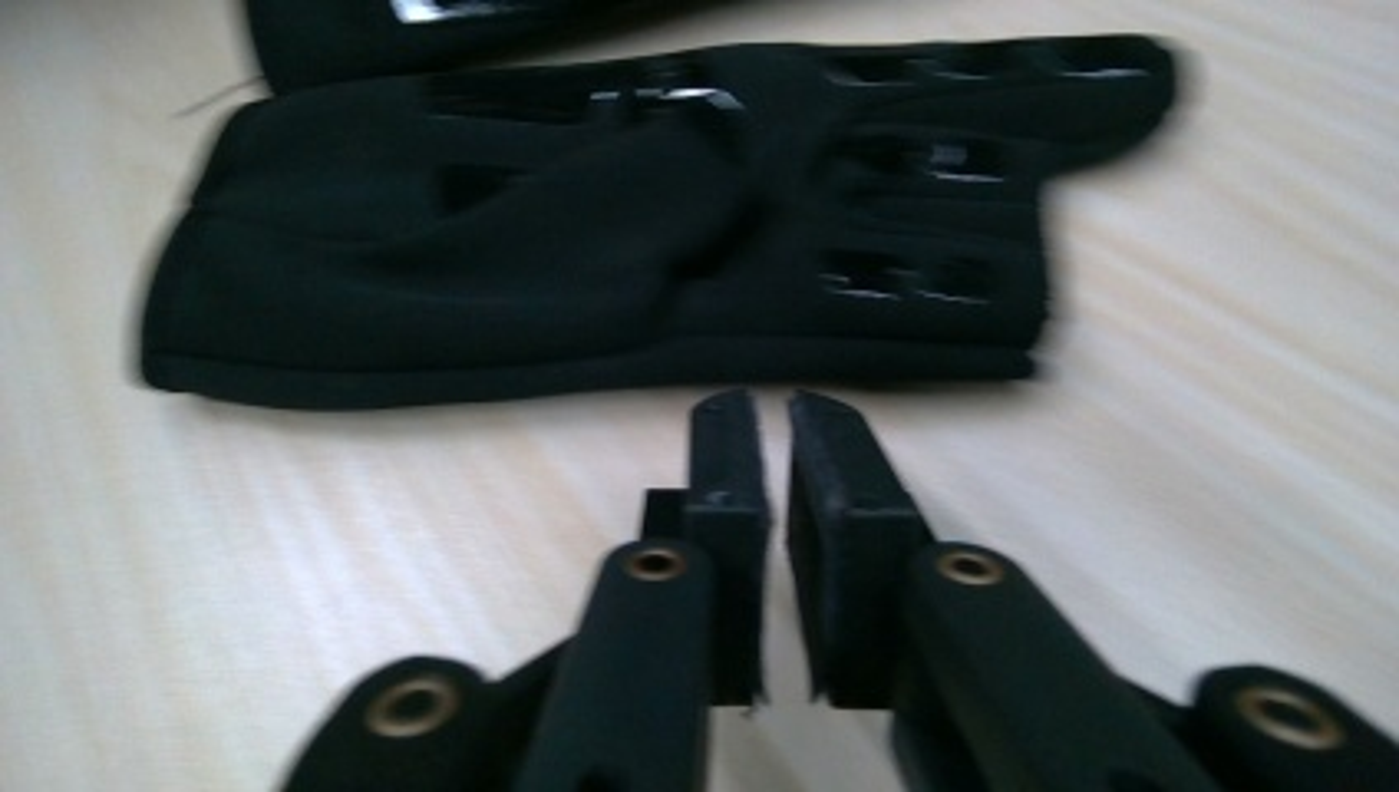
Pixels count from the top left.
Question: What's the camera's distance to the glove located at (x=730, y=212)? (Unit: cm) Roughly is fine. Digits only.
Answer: 14

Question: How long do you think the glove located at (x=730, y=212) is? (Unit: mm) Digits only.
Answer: 180

